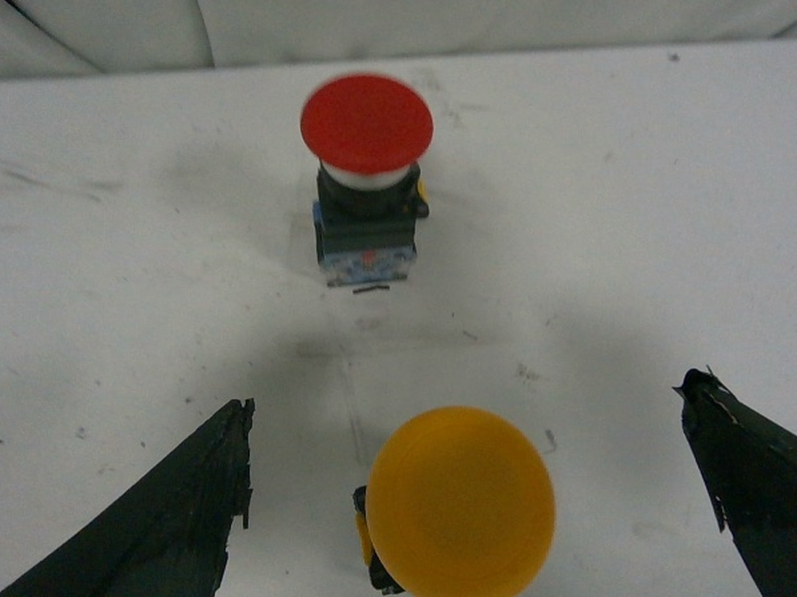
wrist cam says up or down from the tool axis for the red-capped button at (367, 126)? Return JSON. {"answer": "up"}
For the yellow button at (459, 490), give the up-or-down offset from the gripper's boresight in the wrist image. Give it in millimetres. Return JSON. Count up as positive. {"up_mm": -18}
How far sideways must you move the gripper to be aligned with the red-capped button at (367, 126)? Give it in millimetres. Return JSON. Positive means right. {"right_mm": -19}
